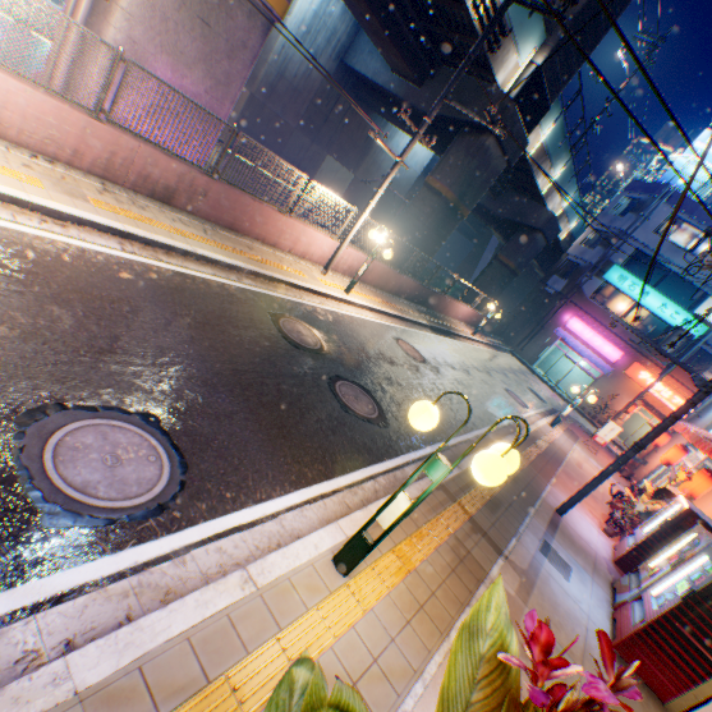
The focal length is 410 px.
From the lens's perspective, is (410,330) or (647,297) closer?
(410,330)

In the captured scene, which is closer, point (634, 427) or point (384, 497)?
point (384, 497)

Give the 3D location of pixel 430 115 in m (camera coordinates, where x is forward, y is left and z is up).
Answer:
(11.91, -2.14, 6.84)

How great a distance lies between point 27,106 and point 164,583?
8045 millimetres

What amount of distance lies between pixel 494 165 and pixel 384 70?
7175 mm

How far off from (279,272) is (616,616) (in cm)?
1023

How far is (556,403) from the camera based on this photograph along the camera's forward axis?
26821mm

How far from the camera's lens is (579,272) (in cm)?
3206

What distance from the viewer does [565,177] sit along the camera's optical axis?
90.4 ft

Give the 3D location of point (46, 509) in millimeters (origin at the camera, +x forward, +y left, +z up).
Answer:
(3186, 2387, -1193)

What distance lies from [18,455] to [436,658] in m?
4.25

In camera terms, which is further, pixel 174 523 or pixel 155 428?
pixel 155 428

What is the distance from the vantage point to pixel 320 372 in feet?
26.8

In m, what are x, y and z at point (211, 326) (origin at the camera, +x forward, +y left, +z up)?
(6.98, 2.42, 0.48)

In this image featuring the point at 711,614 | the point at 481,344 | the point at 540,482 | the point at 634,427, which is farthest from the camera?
the point at 634,427

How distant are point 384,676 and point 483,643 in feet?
9.61

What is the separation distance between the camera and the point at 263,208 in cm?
1133

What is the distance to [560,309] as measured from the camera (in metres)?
32.6

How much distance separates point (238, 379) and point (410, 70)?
18.3 meters

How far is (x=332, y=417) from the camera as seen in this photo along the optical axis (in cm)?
704

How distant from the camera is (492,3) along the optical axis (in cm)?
1081

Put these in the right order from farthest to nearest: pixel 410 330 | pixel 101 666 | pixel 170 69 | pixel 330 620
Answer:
pixel 410 330 → pixel 170 69 → pixel 330 620 → pixel 101 666

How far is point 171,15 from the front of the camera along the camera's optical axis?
28.9 ft
